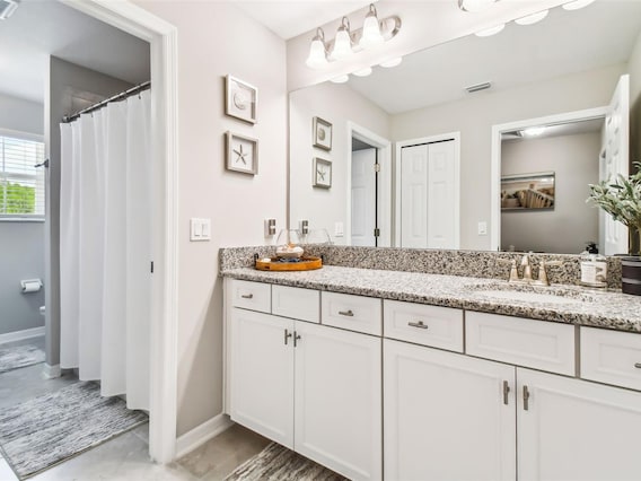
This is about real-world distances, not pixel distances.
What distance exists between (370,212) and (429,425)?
3.88 feet

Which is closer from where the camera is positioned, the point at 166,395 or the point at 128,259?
the point at 166,395

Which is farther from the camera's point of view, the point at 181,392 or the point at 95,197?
the point at 95,197

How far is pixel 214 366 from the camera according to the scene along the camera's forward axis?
1894 mm

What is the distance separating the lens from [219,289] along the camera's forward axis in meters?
1.91

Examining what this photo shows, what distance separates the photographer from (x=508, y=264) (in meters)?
1.54

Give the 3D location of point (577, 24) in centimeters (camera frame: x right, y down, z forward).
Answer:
(108, -91, 139)

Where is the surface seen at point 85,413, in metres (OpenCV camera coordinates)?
(-1.41, 1.04, 2.11)

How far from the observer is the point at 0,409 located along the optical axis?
7.12ft

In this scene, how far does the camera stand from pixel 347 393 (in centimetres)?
139

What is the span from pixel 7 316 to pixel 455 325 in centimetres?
421

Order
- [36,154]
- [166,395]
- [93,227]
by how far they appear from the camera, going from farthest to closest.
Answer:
[36,154]
[93,227]
[166,395]

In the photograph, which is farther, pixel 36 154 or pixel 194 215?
pixel 36 154

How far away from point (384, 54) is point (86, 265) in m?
2.38

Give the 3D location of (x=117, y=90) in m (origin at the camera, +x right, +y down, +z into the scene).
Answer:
(-1.74, -1.29, 3.02)

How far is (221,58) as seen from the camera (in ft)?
6.25

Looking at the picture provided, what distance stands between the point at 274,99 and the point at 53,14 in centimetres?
139

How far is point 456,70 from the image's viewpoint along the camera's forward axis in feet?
5.57

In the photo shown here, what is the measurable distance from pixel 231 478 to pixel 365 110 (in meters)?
2.01

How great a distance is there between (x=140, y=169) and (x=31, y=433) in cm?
154

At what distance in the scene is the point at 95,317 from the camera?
240cm

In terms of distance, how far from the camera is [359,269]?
79.0 inches

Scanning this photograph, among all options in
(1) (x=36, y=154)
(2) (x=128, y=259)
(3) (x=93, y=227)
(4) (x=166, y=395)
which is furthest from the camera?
(1) (x=36, y=154)
